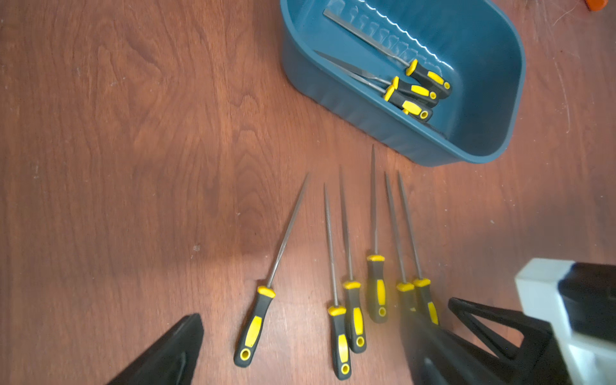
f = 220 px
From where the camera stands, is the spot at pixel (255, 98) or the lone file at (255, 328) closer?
Going with the lone file at (255, 328).
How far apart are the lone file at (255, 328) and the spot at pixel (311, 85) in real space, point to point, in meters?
My estimate is 0.211 meters.
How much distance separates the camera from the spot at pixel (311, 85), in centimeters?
Somewhere near 20.5 centimeters.
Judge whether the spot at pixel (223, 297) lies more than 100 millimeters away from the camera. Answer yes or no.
Yes
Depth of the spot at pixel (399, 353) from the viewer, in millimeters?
Roughly 231 millimeters.
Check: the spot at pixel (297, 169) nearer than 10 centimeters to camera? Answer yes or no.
No
